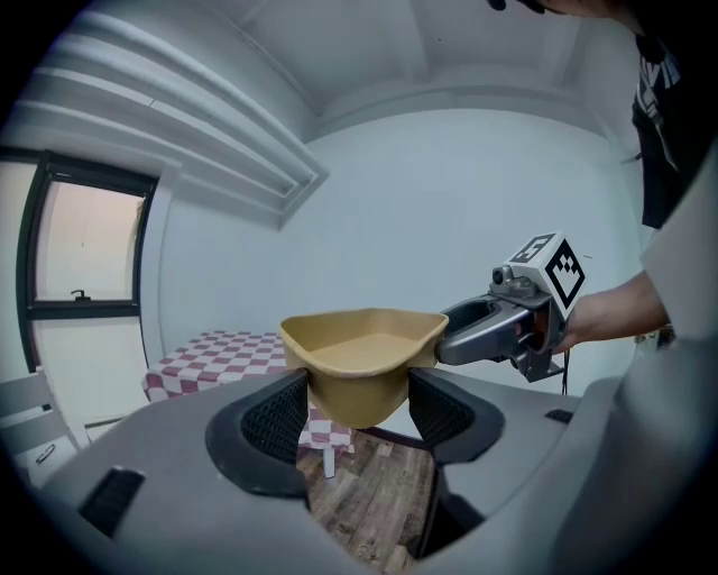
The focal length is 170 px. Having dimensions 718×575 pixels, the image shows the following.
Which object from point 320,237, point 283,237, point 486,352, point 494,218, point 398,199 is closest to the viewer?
point 486,352

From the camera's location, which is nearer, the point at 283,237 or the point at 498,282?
the point at 498,282

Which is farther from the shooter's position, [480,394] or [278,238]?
[278,238]

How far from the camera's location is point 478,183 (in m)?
0.80

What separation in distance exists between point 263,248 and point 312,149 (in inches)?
42.16

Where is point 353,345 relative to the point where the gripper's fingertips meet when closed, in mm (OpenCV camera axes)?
(-14, 1, 41)

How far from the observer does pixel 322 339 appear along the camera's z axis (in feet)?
0.47

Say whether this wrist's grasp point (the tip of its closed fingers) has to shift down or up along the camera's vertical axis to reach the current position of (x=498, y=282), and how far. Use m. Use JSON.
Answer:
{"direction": "up", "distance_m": 0.059}

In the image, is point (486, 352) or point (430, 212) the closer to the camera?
point (486, 352)

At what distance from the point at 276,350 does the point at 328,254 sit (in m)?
0.74

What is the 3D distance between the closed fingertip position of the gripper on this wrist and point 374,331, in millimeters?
77

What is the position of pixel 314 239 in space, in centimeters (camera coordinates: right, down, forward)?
(-35.8, -36.8, 128.3)

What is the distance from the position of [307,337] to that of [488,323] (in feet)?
0.53

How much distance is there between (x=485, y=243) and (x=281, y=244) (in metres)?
1.57

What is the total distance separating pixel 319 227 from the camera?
126.8 centimetres

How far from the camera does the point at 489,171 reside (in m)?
0.76

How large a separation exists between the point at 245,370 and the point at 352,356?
70.5 centimetres

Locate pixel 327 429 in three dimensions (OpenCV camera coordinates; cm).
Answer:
(-14.4, 62.3, 60.0)

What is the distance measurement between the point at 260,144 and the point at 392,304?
1.39m

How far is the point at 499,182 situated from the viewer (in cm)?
74.0

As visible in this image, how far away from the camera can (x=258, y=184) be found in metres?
1.20

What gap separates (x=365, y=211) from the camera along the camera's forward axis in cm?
110.6

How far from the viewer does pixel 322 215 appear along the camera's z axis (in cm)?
126.0

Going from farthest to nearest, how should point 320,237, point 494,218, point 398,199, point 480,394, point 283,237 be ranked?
point 283,237 > point 320,237 > point 398,199 > point 494,218 > point 480,394

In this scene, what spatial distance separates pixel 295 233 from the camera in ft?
4.53

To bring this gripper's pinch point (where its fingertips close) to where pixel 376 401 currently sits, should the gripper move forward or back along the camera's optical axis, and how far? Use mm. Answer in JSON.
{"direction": "back", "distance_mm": 28}

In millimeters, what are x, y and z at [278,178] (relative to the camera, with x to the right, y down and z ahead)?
(-731, -976, 1286)
